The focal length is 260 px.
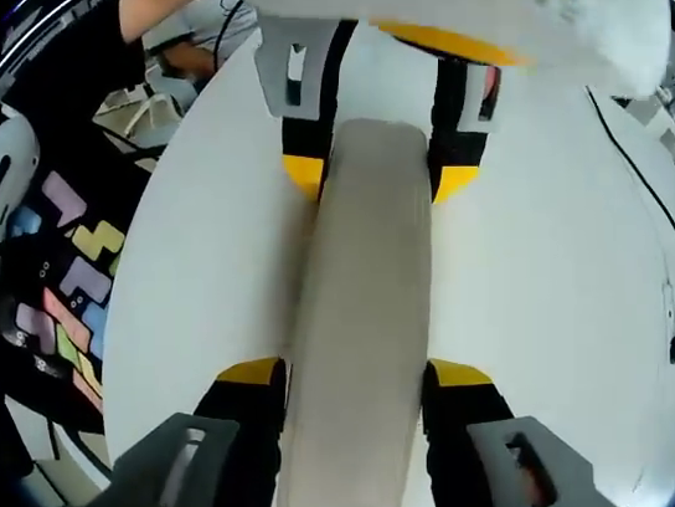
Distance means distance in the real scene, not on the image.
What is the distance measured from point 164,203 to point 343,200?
0.490ft

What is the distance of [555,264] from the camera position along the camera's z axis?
0.14 meters

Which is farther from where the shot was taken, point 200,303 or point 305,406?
point 200,303

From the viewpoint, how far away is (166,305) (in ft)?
0.47

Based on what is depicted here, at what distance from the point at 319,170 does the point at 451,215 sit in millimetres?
90

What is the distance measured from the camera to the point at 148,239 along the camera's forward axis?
0.16 metres

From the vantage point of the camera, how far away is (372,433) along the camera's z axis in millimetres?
82

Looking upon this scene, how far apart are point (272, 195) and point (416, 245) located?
103 mm

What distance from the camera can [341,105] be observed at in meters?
0.20

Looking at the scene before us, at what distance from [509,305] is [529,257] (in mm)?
40

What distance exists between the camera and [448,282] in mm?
142

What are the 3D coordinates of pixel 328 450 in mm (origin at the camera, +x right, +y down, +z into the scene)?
(-5, 75, 78)

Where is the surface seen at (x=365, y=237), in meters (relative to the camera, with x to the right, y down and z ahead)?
(0.012, -0.007, 0.111)

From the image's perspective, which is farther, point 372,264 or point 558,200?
point 558,200

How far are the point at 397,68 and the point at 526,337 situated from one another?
0.899 ft

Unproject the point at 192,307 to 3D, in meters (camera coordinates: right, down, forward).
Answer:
(-0.090, 0.034, 0.142)

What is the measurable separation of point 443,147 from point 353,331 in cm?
9.0

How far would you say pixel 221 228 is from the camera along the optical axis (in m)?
0.16

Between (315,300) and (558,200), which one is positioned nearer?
(315,300)

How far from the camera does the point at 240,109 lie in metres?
0.20

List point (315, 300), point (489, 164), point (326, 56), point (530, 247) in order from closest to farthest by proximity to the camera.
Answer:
point (326, 56), point (315, 300), point (530, 247), point (489, 164)

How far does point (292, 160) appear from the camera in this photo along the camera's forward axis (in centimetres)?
12.1

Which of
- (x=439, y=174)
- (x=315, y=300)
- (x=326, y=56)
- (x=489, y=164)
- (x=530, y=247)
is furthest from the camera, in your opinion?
(x=489, y=164)
